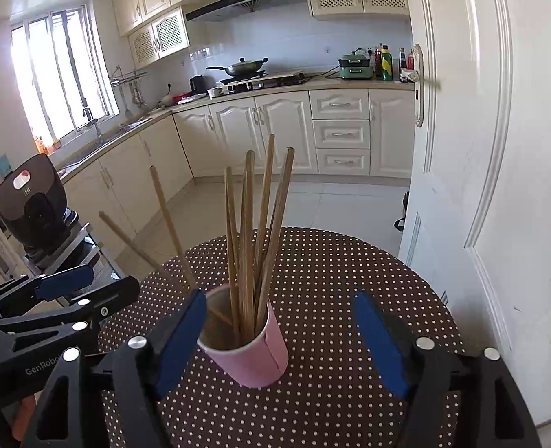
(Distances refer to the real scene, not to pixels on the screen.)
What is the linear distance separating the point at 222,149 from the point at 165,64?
1314 mm

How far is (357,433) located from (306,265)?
0.858ft

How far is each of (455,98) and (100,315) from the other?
626 millimetres

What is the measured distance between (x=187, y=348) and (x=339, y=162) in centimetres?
184.7

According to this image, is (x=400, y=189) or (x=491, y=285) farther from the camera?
(x=400, y=189)

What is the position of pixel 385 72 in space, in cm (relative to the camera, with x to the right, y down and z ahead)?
(75.3, -105.2, 138.5)

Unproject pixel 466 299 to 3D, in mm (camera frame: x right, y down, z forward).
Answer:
(372, 147, 369)

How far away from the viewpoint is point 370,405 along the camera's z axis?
207mm

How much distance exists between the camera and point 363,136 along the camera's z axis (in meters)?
1.594

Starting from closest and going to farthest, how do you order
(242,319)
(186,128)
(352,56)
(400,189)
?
(242,319)
(352,56)
(400,189)
(186,128)

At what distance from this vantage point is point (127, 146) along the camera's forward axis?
1521 millimetres

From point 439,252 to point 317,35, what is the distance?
1.941 meters

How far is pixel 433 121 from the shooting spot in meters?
0.526

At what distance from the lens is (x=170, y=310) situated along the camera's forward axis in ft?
1.179

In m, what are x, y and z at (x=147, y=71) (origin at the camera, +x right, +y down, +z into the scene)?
(-1.376, -1.640, 2.074)

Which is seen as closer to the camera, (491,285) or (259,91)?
(491,285)

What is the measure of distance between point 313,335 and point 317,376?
5.7cm

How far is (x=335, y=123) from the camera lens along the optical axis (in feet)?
5.268

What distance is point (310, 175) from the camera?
76.17 inches

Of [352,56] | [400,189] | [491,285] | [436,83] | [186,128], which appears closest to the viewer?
[491,285]

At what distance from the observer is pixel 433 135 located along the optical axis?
21.39 inches

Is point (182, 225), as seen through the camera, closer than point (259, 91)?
No

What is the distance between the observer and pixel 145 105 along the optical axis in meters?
2.177
